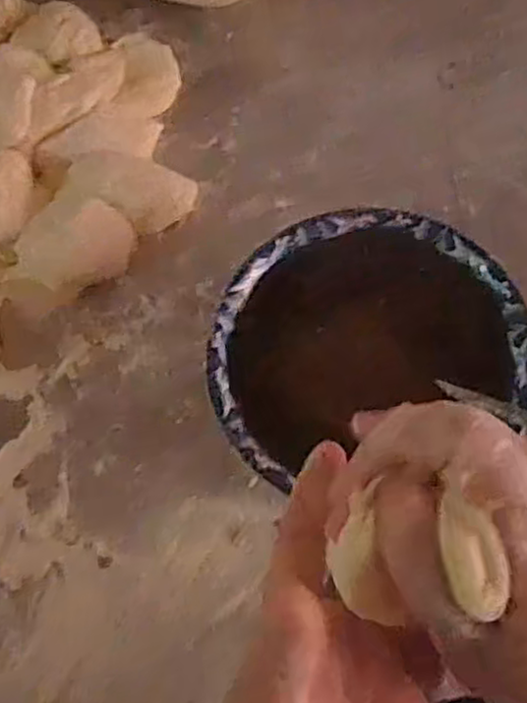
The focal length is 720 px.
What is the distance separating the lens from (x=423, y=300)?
405 mm

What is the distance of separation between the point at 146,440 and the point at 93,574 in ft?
0.252

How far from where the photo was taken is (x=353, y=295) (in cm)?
41.4

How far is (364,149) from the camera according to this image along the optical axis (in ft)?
1.636

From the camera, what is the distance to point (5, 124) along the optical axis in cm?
49.8

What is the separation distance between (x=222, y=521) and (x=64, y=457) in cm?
10.1

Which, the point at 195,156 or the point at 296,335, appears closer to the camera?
the point at 296,335

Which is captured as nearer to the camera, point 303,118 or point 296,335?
point 296,335

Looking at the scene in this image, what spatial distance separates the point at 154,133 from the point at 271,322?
200 millimetres

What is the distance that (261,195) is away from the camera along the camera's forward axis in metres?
0.497

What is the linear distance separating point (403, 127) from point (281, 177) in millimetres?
97

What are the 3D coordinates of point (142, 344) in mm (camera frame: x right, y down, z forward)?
(-76, -5, 463)

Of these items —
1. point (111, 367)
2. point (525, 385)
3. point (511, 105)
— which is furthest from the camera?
point (511, 105)

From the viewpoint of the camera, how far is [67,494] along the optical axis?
0.425 meters

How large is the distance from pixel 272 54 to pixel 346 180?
0.142 m

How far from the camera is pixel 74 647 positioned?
391mm

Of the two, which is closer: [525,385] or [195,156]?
[525,385]

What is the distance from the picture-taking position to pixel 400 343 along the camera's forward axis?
400 mm

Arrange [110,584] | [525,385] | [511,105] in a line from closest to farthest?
[525,385], [110,584], [511,105]

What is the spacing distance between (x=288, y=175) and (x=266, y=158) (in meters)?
0.023

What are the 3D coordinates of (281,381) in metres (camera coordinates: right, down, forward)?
(0.011, 0.016, 0.398)

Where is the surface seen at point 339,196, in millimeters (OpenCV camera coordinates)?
(53, -108, 486)

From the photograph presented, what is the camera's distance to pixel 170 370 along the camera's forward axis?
0.452m
